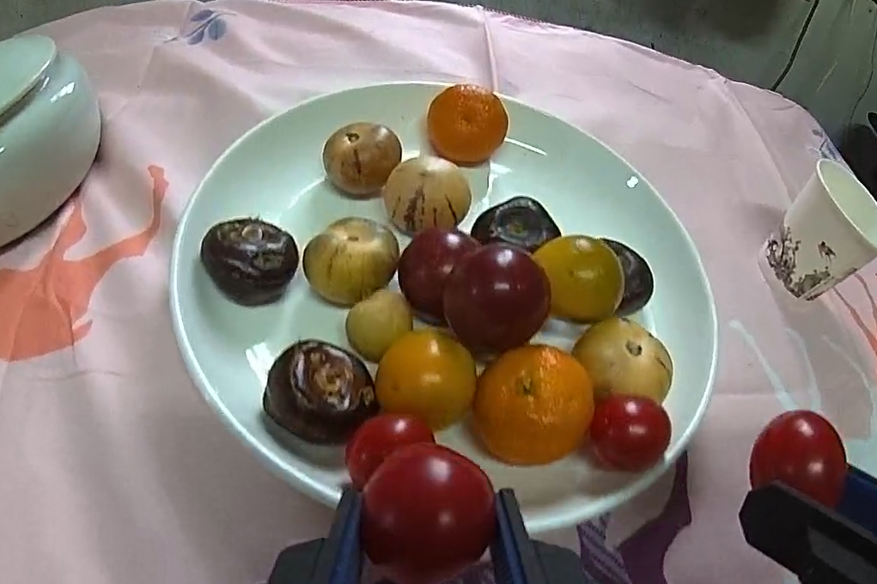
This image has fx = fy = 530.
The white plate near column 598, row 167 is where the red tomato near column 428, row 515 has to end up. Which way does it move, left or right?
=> right
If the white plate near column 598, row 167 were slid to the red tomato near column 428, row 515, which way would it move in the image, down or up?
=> down
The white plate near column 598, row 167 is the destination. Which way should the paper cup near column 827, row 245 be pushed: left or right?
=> left
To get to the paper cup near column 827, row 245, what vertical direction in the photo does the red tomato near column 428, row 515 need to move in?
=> up
